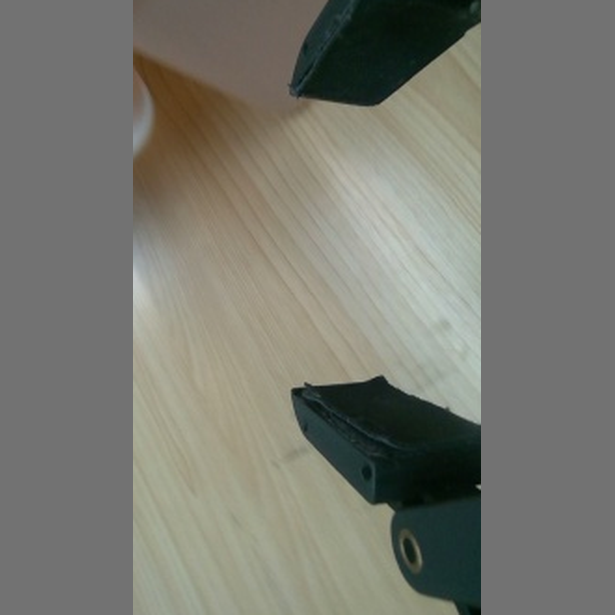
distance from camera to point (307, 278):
9.2 inches
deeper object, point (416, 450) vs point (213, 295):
point (213, 295)
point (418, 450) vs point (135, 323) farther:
point (135, 323)
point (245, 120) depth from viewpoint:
9.6 inches
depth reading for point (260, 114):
9.4 inches
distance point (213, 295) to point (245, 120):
4.5 inches
